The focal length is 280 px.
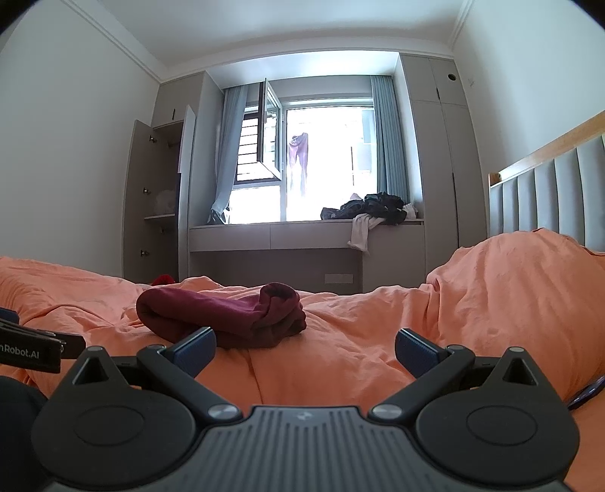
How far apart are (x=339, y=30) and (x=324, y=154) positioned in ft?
4.69

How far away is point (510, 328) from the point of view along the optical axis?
32.6 centimetres

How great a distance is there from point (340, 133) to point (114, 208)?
8.043ft

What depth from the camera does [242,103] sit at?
2.58 m

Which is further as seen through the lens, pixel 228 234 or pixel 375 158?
pixel 375 158

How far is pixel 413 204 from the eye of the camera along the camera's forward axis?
222.0 centimetres

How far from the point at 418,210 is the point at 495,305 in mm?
1838

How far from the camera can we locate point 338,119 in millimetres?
2896

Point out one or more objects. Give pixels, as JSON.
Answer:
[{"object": "grey padded headboard", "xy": [548, 201]}]

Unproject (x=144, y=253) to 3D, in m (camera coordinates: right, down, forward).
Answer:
(-1.472, -0.081, 2.262)

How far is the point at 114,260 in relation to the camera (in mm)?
1894

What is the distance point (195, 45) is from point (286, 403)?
2.98 meters

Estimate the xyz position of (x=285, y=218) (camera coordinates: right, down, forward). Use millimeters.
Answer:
(-202, -433, 2785)

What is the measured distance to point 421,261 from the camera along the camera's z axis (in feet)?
6.42

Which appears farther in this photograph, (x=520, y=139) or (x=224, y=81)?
(x=224, y=81)

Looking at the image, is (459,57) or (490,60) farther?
(459,57)

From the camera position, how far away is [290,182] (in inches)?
112.87

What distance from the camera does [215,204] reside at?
2368 millimetres
